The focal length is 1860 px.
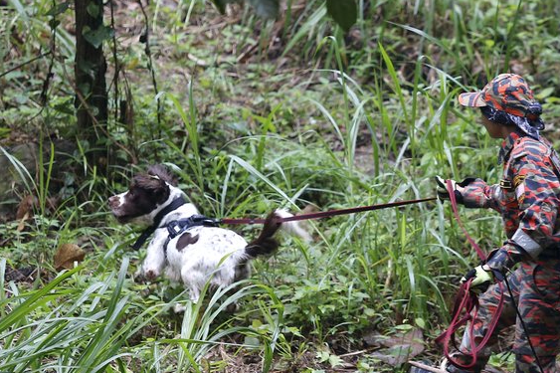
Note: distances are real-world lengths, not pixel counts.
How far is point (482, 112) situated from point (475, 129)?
3.95 metres

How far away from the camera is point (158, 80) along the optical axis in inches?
529

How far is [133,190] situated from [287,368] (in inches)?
51.8

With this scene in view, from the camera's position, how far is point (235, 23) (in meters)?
15.6

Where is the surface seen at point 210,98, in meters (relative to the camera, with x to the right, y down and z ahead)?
(-0.48, -0.61, 12.94)

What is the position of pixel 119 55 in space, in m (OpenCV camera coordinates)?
(-1.14, -0.94, 13.36)

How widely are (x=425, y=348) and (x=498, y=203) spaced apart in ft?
4.10

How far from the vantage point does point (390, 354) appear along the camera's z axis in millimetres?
9025

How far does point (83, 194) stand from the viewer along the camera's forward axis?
11042 mm

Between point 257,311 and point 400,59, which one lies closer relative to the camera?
point 257,311

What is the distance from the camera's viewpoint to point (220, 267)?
8887mm

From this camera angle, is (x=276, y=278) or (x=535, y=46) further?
(x=535, y=46)

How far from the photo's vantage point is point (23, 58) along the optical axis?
12967mm

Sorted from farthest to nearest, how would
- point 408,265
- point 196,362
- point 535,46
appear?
point 535,46 > point 408,265 > point 196,362

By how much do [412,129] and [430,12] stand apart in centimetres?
330

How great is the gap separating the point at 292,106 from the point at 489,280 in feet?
18.7

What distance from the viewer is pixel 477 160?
1127 centimetres

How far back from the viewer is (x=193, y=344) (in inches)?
327

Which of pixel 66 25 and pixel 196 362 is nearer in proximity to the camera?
pixel 196 362

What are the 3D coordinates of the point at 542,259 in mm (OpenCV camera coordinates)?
(1104, 305, 7805)

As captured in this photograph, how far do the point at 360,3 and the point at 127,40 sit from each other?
193 cm

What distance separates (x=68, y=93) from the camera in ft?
39.1

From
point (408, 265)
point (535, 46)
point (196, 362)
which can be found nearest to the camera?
point (196, 362)
